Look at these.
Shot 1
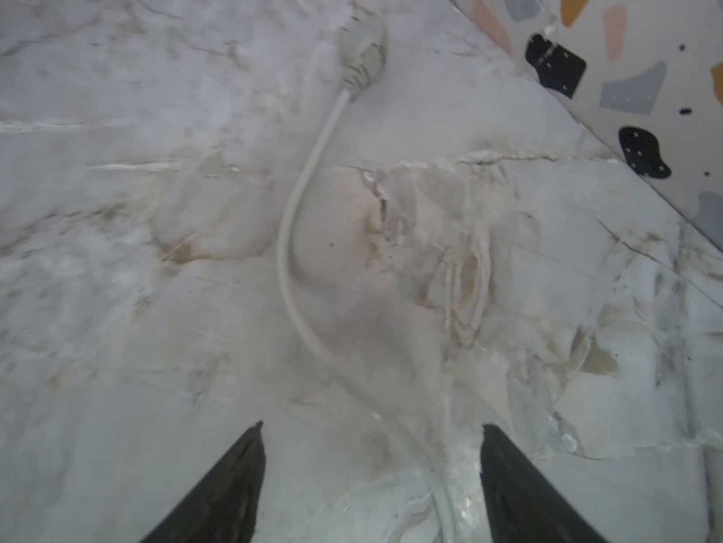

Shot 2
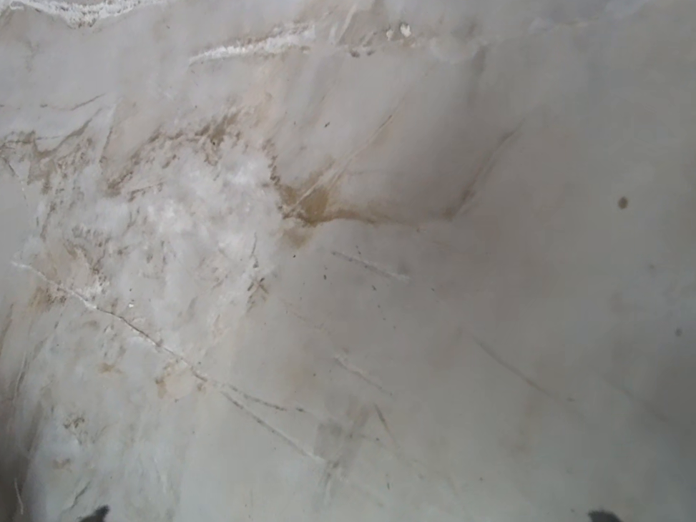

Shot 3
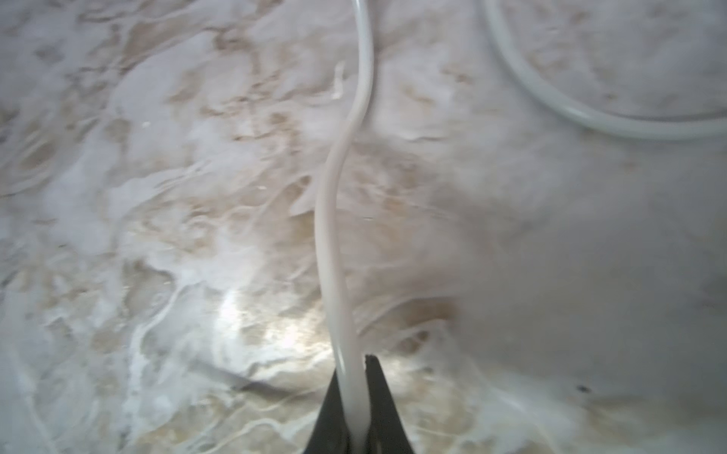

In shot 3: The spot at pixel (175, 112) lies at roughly 5.5 inches from the camera.
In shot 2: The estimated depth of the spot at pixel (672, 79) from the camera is 4.8 inches.
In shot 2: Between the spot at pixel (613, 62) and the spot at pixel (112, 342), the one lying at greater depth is the spot at pixel (112, 342).
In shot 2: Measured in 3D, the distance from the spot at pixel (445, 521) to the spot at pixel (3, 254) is 11.0 inches.
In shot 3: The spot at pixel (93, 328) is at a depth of 5.9 inches.
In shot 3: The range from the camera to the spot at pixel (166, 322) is 5.6 inches.
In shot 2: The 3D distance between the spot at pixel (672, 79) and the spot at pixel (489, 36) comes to 2.0 inches.
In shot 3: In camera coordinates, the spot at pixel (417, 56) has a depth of 4.8 inches.
